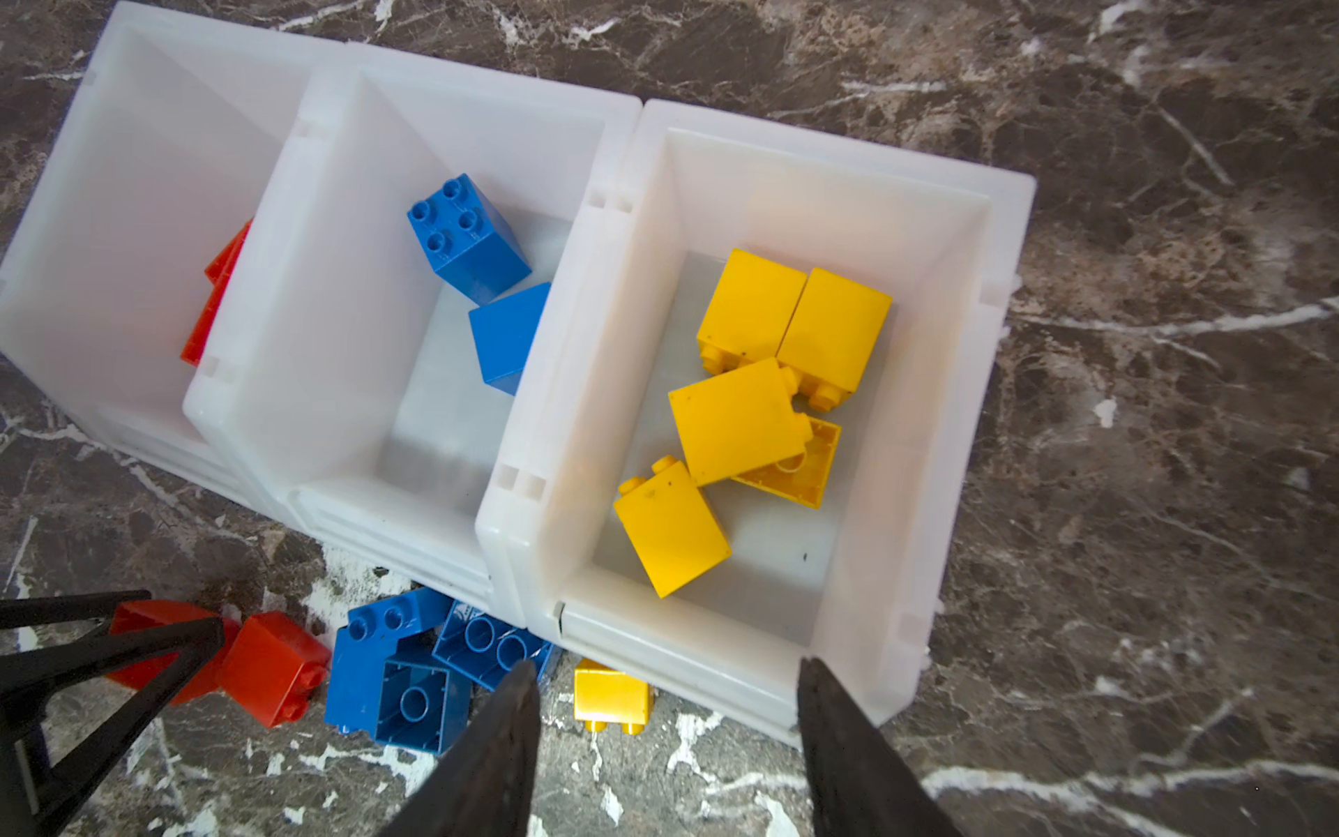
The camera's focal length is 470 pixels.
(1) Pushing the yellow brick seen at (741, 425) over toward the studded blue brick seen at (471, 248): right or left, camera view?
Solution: Left.
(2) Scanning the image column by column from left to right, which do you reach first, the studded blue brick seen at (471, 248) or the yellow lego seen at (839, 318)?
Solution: The studded blue brick.
